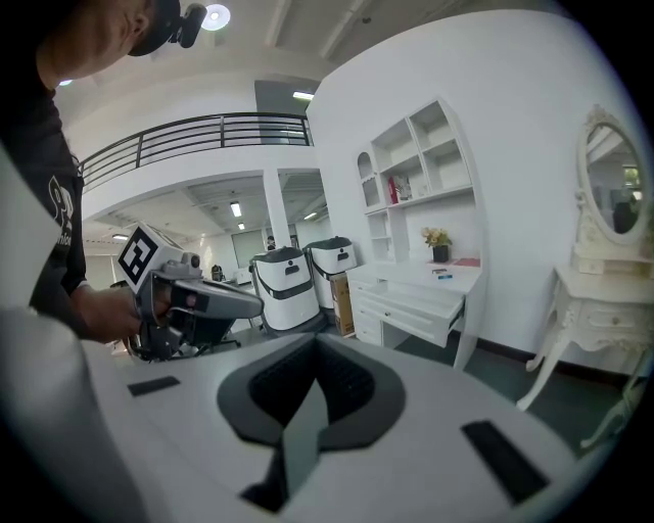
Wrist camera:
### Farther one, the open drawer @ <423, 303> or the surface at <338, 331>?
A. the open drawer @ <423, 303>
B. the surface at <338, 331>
B

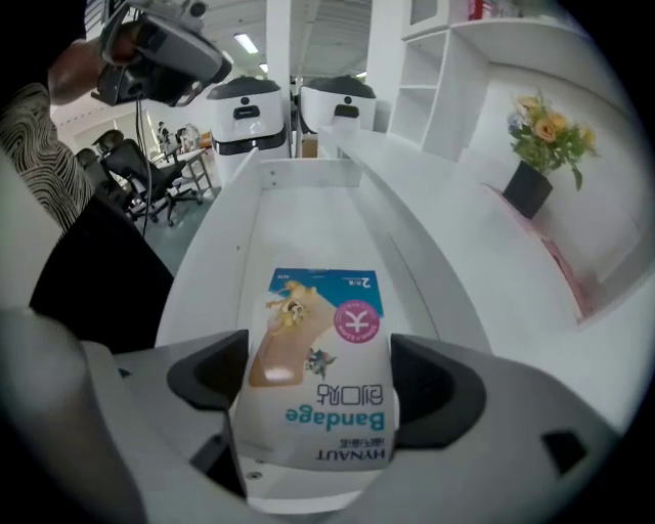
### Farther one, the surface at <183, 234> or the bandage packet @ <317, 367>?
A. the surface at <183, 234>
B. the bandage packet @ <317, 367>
A

